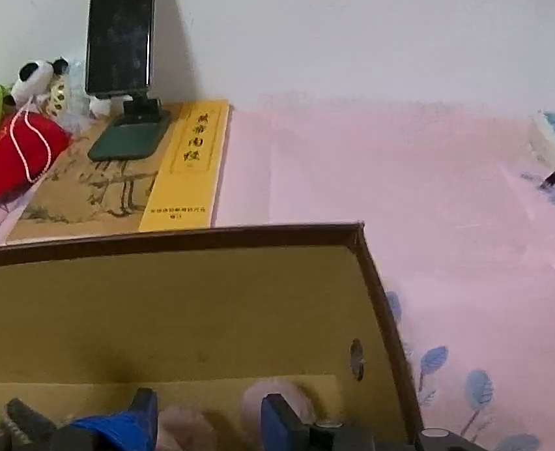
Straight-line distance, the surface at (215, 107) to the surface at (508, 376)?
42.0 cm
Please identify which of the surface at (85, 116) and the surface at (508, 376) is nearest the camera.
the surface at (508, 376)
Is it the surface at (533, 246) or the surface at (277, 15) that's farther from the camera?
the surface at (277, 15)
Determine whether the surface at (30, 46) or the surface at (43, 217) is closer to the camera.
the surface at (43, 217)
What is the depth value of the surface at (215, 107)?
55.1 cm
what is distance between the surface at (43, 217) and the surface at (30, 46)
26.1 cm
